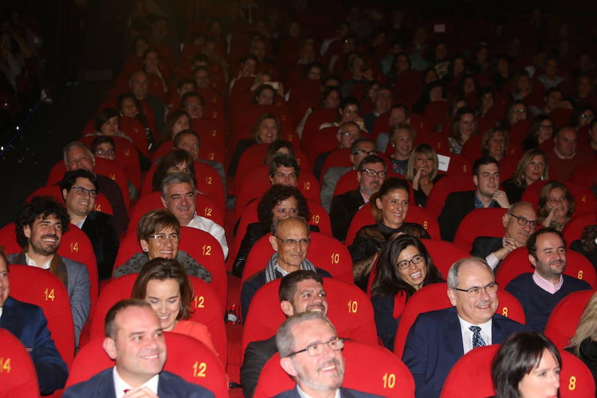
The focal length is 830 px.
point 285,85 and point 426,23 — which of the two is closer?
point 285,85

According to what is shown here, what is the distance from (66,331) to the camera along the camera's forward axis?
402 centimetres

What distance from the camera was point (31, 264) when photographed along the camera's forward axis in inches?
175

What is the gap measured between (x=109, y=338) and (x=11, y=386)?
41 centimetres

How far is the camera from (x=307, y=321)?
3.20 meters

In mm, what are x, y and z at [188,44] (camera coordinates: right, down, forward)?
(-1630, -2290, 12242)

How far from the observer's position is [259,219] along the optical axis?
5.30m

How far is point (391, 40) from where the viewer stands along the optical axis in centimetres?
1335

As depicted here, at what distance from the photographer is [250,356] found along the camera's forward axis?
3.76m

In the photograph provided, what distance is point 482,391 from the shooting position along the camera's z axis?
327cm

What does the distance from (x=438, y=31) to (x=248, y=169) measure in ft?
27.1

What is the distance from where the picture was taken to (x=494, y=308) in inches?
152

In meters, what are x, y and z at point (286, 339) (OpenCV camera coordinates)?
(-0.05, 0.54, 3.19)

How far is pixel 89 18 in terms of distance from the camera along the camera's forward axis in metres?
12.0

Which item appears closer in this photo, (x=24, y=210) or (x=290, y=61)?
(x=24, y=210)

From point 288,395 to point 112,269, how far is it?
2521 millimetres

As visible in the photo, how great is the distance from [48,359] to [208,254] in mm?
1261

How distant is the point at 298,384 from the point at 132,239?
1900 millimetres

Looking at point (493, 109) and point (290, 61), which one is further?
point (290, 61)

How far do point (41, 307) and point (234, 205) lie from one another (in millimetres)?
3253

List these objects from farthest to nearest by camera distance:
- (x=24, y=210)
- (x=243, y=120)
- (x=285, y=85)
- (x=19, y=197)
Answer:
1. (x=285, y=85)
2. (x=243, y=120)
3. (x=19, y=197)
4. (x=24, y=210)

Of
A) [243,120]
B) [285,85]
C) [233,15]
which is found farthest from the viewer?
[233,15]

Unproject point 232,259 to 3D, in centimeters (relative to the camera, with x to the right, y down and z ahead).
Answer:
(-47, 43, 587)
